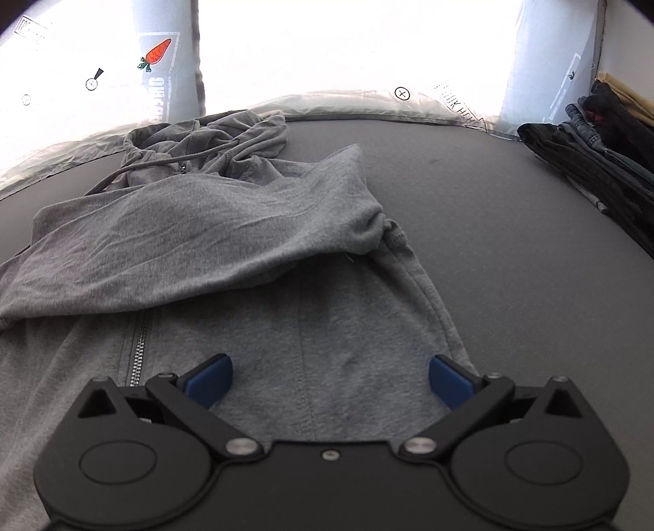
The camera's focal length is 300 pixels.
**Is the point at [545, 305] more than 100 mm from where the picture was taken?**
yes

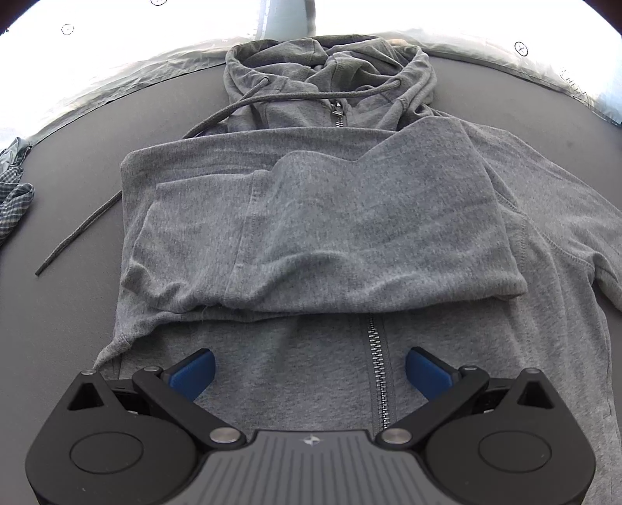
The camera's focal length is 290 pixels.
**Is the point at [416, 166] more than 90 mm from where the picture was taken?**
yes

